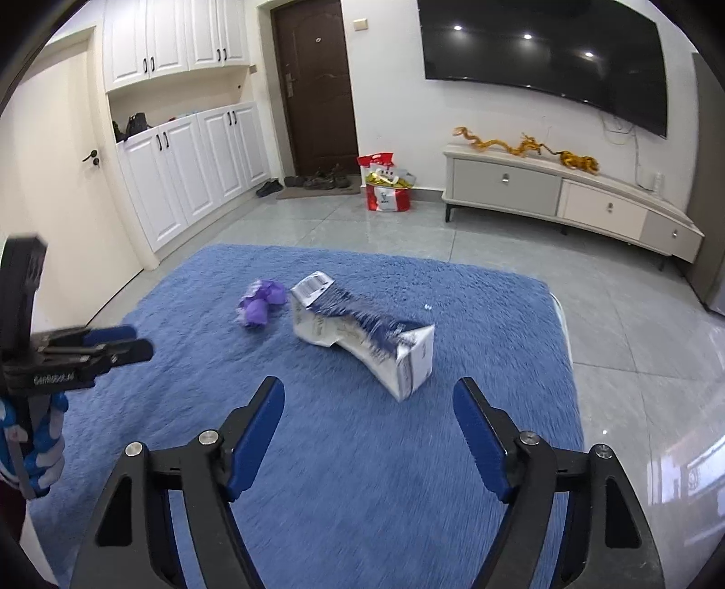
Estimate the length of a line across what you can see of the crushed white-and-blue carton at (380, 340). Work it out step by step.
Physical size ≈ 13.7 cm
Endpoints: (294, 285), (431, 373)
Apparent size = √((431 − 294)² + (373 − 285)²) = 163 px
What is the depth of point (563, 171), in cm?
102.1
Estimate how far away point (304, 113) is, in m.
2.136
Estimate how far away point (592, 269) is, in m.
1.051
